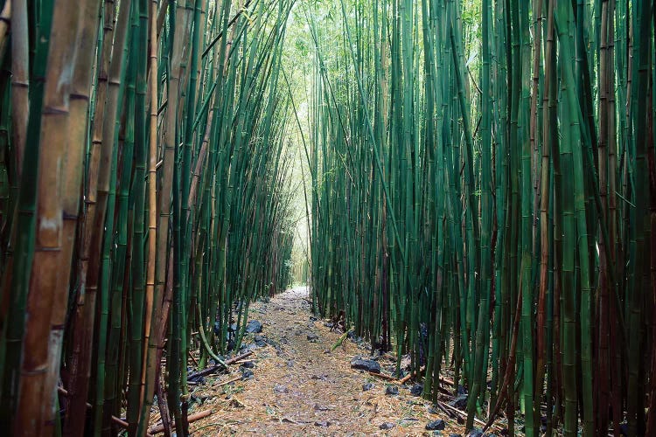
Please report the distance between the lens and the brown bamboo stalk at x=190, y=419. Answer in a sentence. The range from the camera to the brown bamboo stalk at x=190, y=419 is 4.00m.
